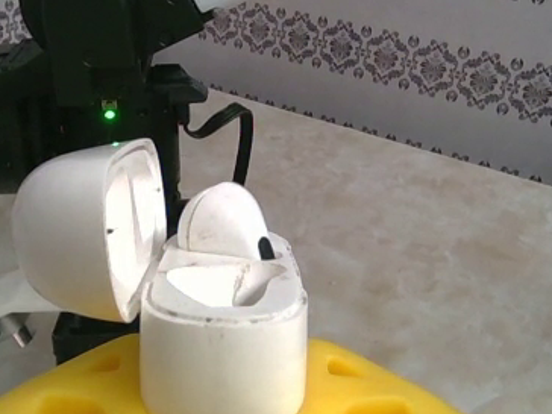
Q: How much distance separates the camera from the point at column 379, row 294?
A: The depth is 19.2 in.
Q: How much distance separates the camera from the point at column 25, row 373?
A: The depth is 14.9 in.
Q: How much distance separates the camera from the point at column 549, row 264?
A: The depth is 21.6 in.
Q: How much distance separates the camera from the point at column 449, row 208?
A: The depth is 23.9 in.
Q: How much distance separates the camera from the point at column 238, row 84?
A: The depth is 34.0 in.
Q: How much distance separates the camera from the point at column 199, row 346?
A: The depth is 2.5 in.
